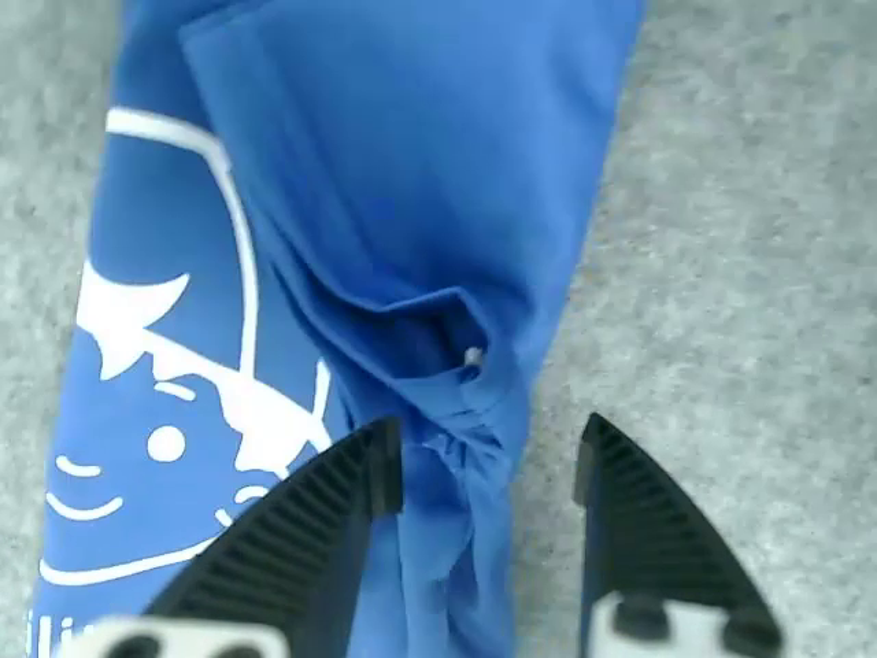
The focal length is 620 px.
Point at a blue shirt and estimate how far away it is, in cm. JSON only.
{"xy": [413, 206], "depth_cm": 14.2}
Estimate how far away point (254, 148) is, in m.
0.142
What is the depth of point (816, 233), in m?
0.160
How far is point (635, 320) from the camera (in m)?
0.170
